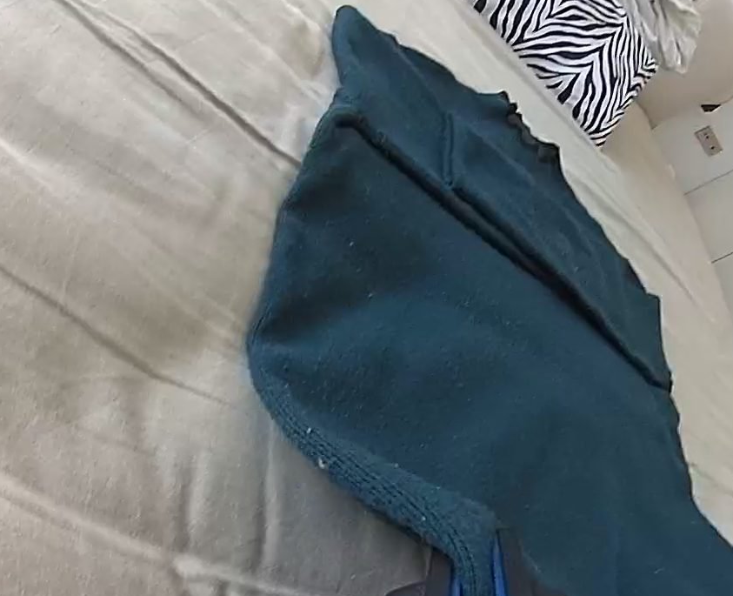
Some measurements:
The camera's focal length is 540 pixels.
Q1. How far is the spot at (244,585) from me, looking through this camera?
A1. It's 0.150 metres away.

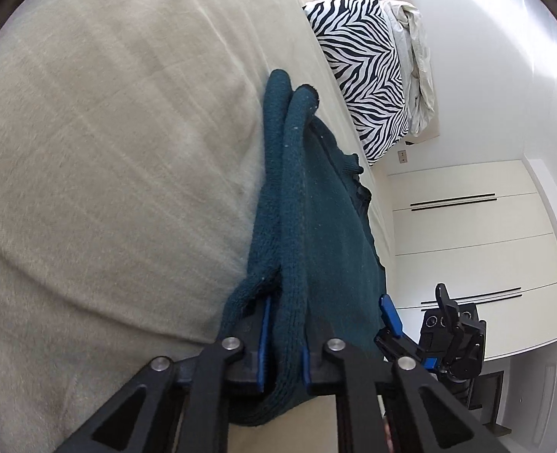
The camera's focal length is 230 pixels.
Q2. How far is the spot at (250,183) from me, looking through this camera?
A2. It's 0.128 metres away.

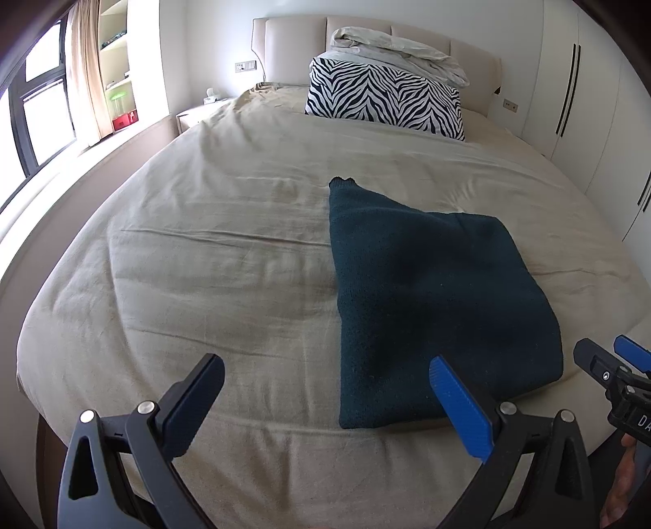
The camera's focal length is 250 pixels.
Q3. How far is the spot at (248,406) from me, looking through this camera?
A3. It's 0.181 metres away.

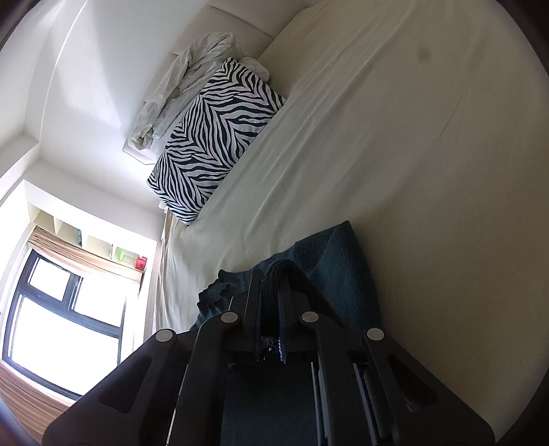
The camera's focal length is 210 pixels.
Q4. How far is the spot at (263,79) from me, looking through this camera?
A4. It's 0.671 metres away.

